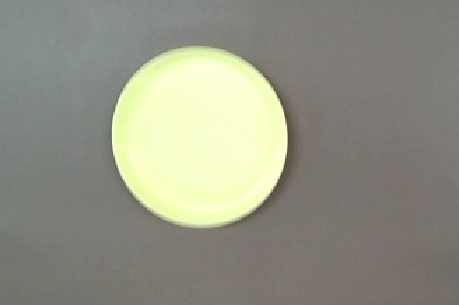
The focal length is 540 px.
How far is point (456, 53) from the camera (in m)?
0.561
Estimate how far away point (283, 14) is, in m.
0.561
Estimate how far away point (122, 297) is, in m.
0.607
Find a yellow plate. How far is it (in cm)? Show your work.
Pixel: (199, 115)
Edges: (136, 73), (263, 201)
Size in pixels = √((263 - 136)² + (201 - 73)²) = 180 px
Real size ≈ 18.9 cm
Depth = focal length · real size / size in pixels = 540 · 18.9 / 180 = 56.7 cm
